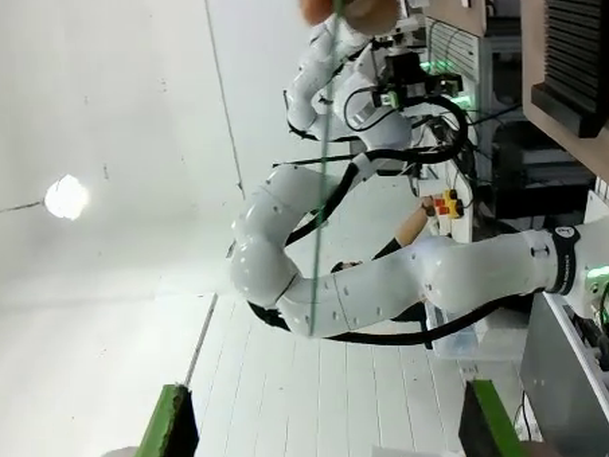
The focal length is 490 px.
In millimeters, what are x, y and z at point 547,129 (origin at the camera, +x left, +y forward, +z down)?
(-426, 763, -179)

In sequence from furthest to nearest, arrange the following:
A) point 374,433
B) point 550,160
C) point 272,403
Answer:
point 272,403 → point 374,433 → point 550,160

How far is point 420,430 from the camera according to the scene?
273.1 centimetres

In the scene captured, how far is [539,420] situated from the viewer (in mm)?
1064

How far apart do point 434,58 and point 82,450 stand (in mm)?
3220

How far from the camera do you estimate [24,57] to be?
447.5 centimetres

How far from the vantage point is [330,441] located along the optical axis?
2.737 m

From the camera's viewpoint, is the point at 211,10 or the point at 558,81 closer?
the point at 558,81

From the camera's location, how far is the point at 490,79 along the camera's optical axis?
1.670 metres

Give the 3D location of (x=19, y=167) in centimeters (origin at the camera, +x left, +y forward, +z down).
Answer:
(341.4, 506.4, -77.4)

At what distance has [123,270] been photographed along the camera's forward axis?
4631mm

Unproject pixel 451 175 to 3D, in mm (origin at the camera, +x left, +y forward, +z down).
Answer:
(-678, 2160, -251)

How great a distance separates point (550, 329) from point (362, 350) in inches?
98.06

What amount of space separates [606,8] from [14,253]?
5853mm

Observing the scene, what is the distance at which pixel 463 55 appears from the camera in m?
1.803

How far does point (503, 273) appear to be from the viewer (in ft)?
2.525

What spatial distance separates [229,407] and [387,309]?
252.3 centimetres

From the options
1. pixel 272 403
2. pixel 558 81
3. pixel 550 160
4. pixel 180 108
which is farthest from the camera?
pixel 180 108

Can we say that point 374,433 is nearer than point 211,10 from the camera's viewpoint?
Yes

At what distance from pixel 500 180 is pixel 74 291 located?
13.260 feet

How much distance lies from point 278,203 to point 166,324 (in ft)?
10.748

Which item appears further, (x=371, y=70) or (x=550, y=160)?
(x=550, y=160)

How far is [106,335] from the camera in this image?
12.354 feet
